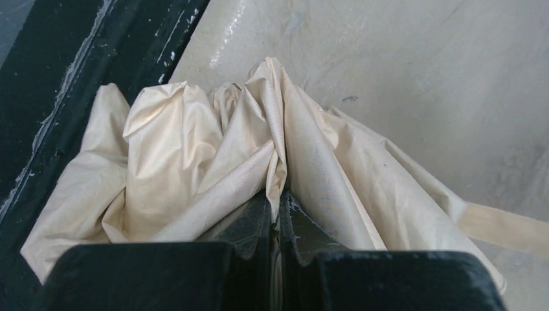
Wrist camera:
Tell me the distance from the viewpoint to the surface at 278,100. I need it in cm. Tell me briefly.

The depth is 12.6 cm.

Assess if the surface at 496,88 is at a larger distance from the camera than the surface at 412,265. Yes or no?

Yes.

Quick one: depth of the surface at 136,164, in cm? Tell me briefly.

The camera is 15.3 cm from the surface at 136,164.

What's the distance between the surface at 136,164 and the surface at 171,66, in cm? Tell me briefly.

My estimate is 11.0 cm.

